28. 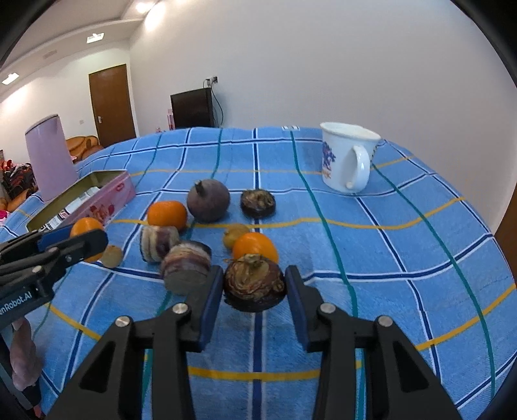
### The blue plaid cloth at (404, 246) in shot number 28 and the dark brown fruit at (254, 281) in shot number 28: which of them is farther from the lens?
The blue plaid cloth.

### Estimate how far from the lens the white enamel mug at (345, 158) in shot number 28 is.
250 mm.

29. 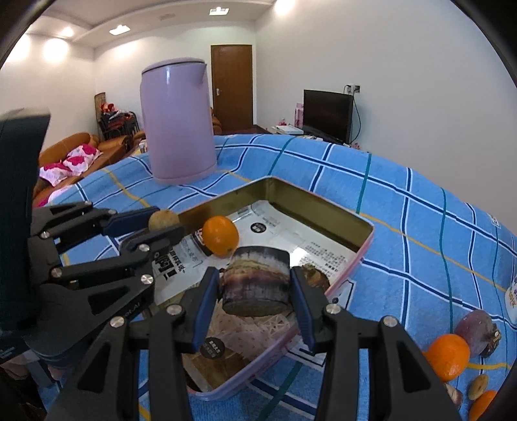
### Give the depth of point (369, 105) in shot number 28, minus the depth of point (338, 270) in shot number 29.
677 mm.

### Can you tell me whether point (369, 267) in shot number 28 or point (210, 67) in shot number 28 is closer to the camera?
Point (369, 267) in shot number 28.

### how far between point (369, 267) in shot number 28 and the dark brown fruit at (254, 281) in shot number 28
125 mm.

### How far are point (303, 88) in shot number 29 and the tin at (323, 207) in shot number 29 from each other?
2559 mm.

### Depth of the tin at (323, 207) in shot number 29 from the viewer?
210 mm.

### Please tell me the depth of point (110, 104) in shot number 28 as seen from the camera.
2800 mm.

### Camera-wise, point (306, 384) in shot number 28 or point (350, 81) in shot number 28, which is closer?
Point (306, 384) in shot number 28.

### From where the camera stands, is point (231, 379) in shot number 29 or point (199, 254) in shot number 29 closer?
Point (231, 379) in shot number 29.

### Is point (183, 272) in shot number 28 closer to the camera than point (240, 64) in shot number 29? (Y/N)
Y.

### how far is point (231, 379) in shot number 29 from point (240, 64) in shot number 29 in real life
4668 mm.

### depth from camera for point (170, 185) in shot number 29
337 mm.

